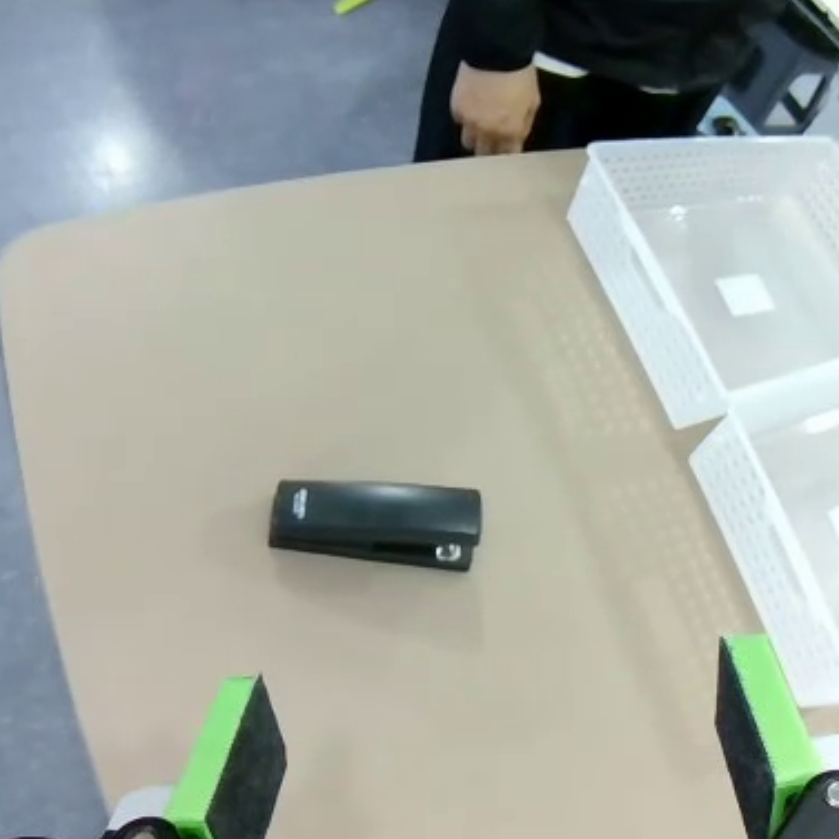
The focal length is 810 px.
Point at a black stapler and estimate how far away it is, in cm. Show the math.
Location: (368, 521)
Edge pixels: (272, 509), (480, 532)
Size in the image = sqrt((480 - 272)**2 + (532 - 509)**2) = 209 px
Real size ~ 11.3 cm
Depth = focal length * real size / size in the image = 810 * 11.3 / 209 = 43.8 cm
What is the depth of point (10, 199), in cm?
152.6
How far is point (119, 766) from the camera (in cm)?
38.7
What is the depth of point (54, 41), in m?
1.74
